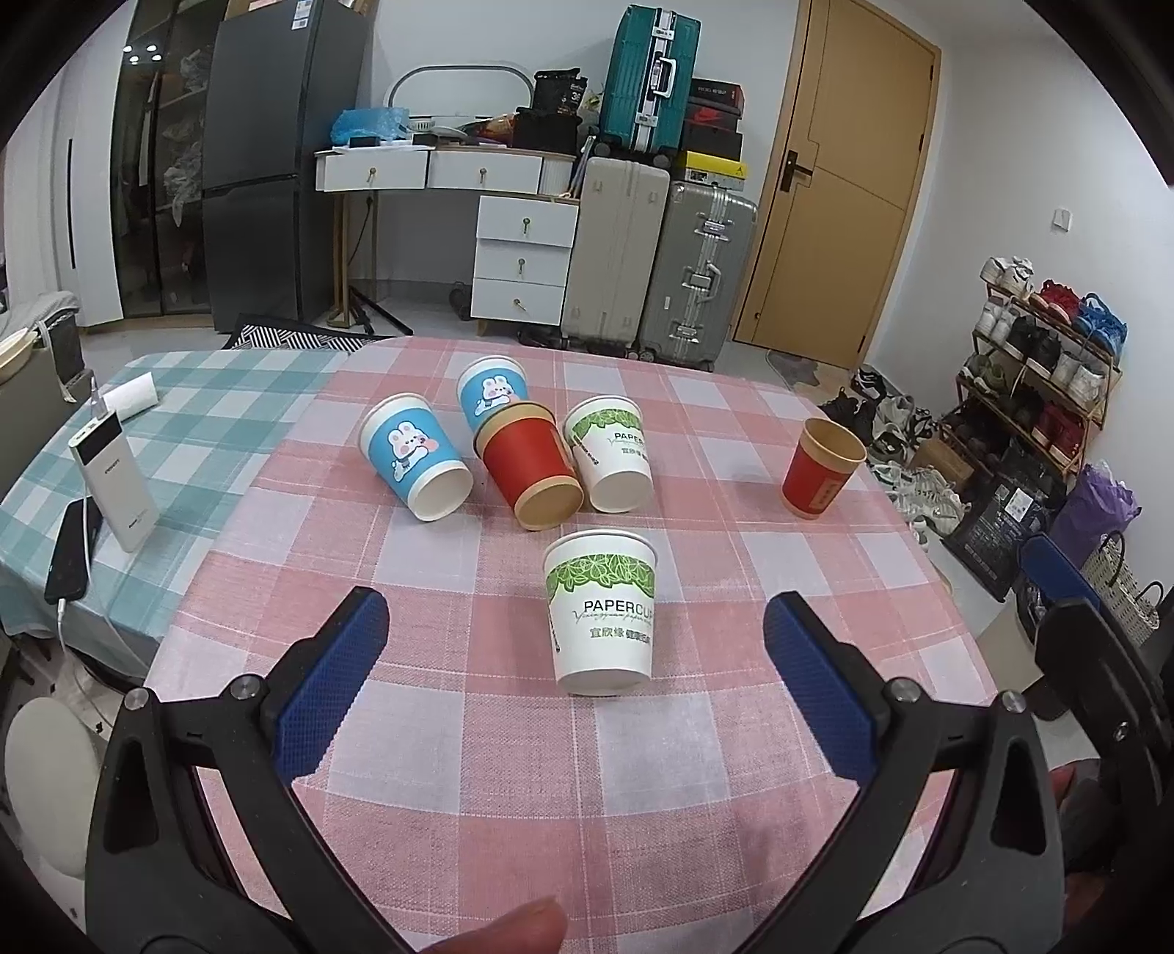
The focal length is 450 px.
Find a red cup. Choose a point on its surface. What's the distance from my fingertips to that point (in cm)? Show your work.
Where the fingertips would meet: pixel (574, 580), depth ≈ 13.1 cm
Red cup: pixel (519, 445), depth ≈ 34.6 cm
Forward = object depth - fingertip depth = 34.6 - 13.1 = 21.5 cm
Right of the fingertips ≈ -4.3 cm
Down from the fingertips ≈ -4.7 cm
Straight-line distance = √(forward² + right² + down²) = √(21.5² + (-4.3)² + (-4.7)²) = 22.4 cm
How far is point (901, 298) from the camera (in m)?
2.078
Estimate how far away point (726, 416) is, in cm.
56.7
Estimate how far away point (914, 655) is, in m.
0.291
